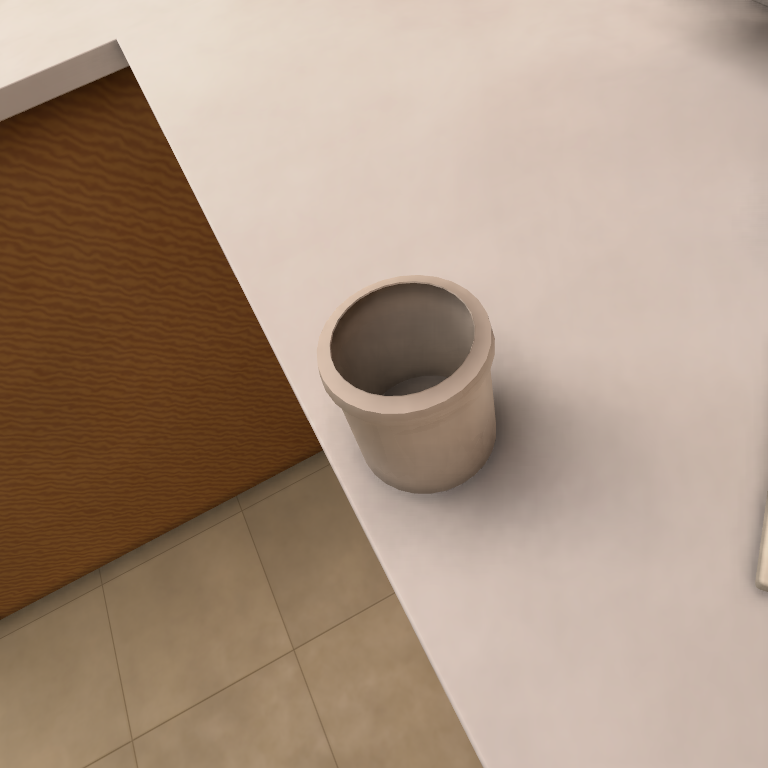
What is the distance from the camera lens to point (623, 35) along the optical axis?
486 millimetres

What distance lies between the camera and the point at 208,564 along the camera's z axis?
1.303 m

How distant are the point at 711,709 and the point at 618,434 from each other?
11.6cm

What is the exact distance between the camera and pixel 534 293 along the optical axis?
1.166ft

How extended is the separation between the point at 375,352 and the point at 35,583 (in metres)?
1.276

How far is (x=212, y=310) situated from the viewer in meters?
1.007

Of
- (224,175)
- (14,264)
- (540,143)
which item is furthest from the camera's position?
(14,264)

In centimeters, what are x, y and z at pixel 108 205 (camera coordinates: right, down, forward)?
(-35.3, -22.9, 81.8)

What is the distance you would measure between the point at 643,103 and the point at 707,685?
14.44 inches

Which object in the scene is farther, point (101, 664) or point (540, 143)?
point (101, 664)

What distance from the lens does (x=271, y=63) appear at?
569 millimetres

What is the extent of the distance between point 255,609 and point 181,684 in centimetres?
18.1

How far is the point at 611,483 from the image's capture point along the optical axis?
0.283 meters

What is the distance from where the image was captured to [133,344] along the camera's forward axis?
98.6cm

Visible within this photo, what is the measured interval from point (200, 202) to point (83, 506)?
3.003 feet

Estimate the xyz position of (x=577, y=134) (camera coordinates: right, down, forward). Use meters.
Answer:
(0.130, -0.168, 0.428)

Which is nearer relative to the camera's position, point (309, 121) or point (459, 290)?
point (459, 290)

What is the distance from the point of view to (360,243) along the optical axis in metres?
0.408

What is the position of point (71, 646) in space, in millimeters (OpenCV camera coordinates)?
(-617, 518, 1259)

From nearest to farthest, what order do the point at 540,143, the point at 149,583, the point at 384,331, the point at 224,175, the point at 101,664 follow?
the point at 384,331 → the point at 540,143 → the point at 224,175 → the point at 101,664 → the point at 149,583

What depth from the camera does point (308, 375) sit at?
0.353 meters

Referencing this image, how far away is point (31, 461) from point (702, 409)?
1066 millimetres

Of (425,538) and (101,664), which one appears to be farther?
(101,664)
